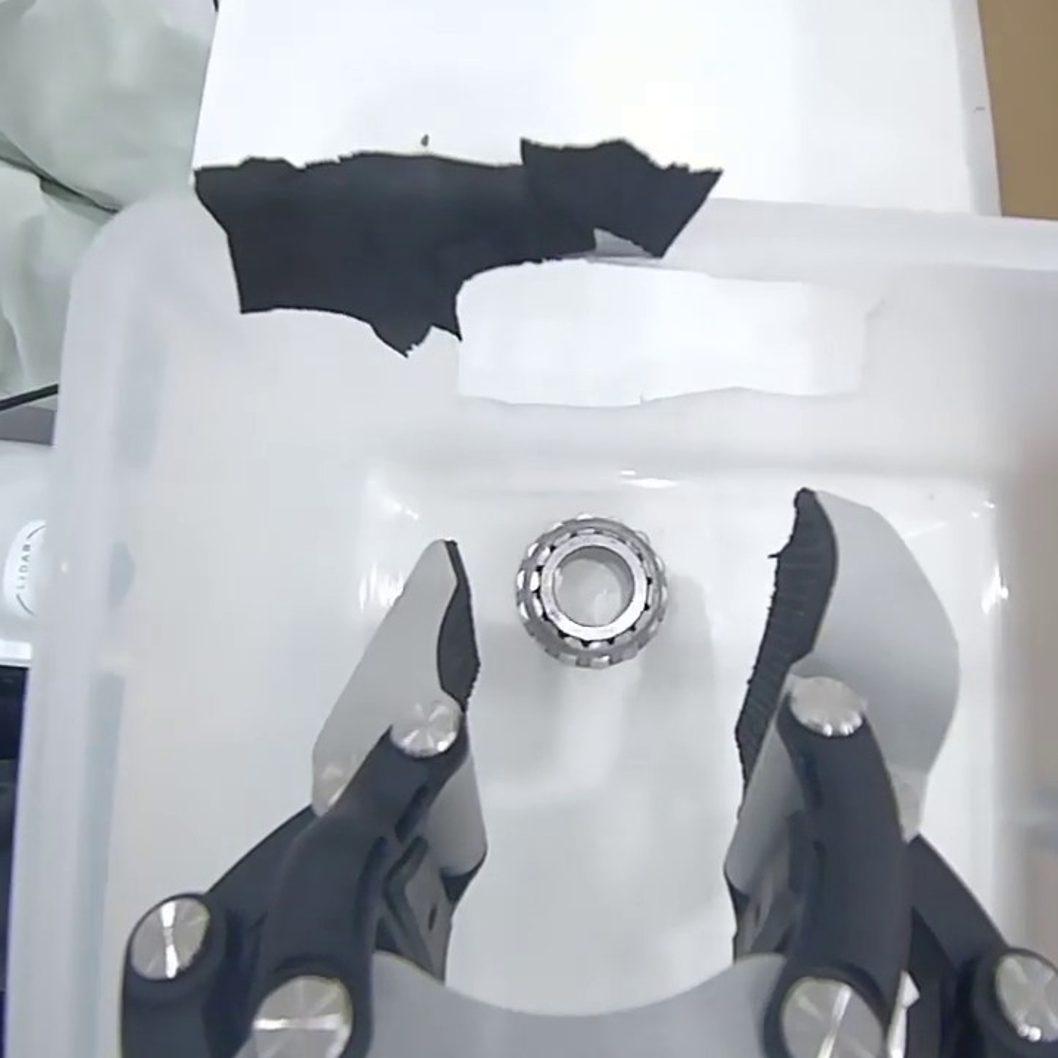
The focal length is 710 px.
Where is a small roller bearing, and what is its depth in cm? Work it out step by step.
Position in the image: (593, 596)
Edges: (590, 518), (590, 667)
Size in pixels = 667 − 518 = 149 px
Actual size ≈ 3.5 cm
Depth = focal length × actual size / size in pixels = 710 × 3.5 / 149 = 16.7 cm
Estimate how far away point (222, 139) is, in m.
0.197
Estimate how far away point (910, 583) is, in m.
0.095
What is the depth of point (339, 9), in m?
0.203
